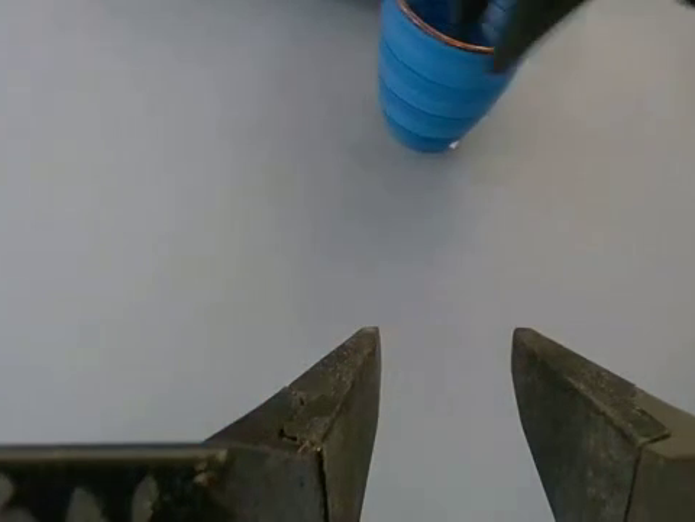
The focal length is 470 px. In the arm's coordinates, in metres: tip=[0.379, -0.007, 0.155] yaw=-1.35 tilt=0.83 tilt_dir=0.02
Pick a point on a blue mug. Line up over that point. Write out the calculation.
Blue mug: pixel (440, 87)
Where the gripper would land: (362, 431)
Offset right in the image ≈ 0.026 m
Offset up in the image ≈ 0.170 m
Image right, in the arm's axes = (cos(yaw), sin(yaw)) = (cos(-1.35), sin(-1.35)) = (0.219, -0.976)
Image up, in the arm's axes = (-sin(yaw), cos(yaw)) = (0.976, 0.219)
Move = offset right × image right + offset up × image up = 0.026 × (0.219, -0.976) + 0.170 × (0.976, 0.219) = (0.172, 0.012) m
Target = tip + move = (0.379, -0.007) + (0.172, 0.012) = (0.551, 0.005) m
Distance to move = √(0.172² + 0.012²) = 0.172 m
Already lined up (within 0.02 m)? 0.172 ≥ 0.02, so no
